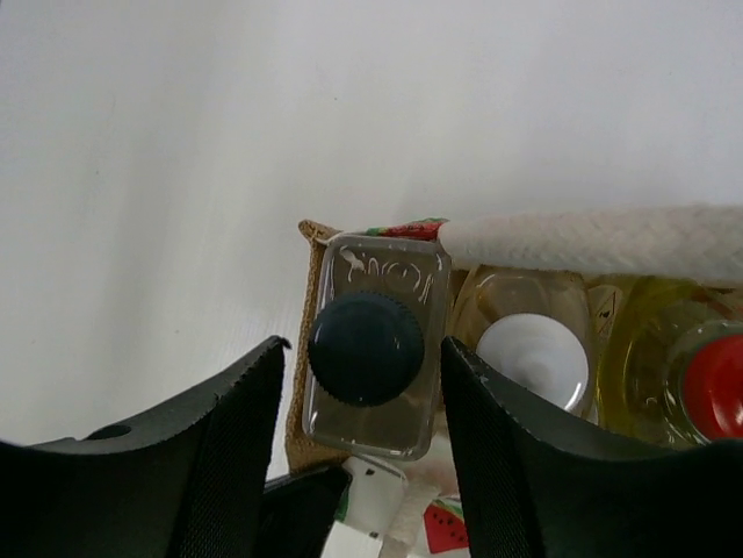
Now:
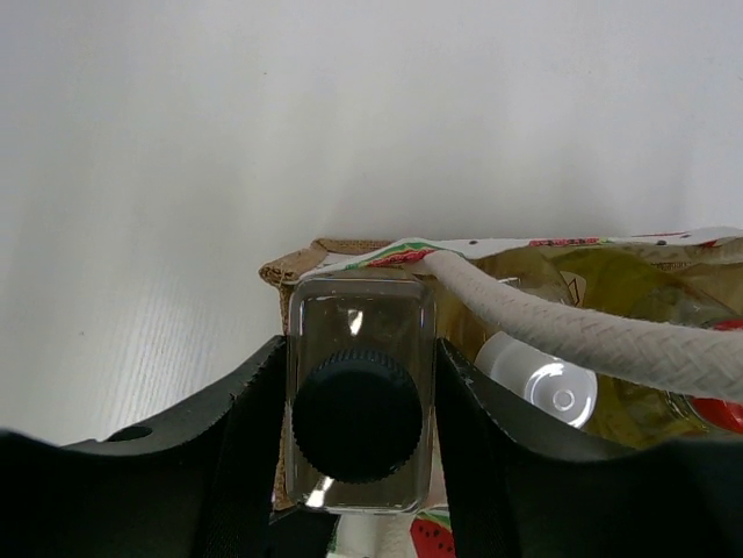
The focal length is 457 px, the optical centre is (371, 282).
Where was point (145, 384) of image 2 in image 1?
hidden
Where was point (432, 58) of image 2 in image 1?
[493, 73]
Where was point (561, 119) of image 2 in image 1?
[632, 124]
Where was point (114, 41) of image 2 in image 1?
[212, 82]
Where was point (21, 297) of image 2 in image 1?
[134, 299]
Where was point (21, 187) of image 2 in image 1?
[138, 208]
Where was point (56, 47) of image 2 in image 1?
[169, 91]
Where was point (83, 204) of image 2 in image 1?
[182, 221]
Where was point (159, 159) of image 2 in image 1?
[244, 181]
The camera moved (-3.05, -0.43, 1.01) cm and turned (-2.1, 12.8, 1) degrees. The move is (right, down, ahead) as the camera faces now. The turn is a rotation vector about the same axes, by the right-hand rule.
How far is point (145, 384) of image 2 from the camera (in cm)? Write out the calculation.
Match in image 1: hidden, so can't triangulate
Estimated depth ≈ 29.7 cm
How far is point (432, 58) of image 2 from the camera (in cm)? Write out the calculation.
Match in image 1: (493, 73)
Lens distortion: small
Corrected for the turn = (493, 73) rotated by (2.1, -12.8, -1) degrees = (386, 58)
Shift in x = 386 - 432 = -46 px
Pixels from centre = 386 - 371 = 15 px
Depth = (focal length * move right - pixels from centre * move ahead) / shift = (457 * (-3.05) - 15 * 1.01) / (-46) = (-1393.85 - 15.15) / (-46) = -1409 / (-46) = 30.6 cm
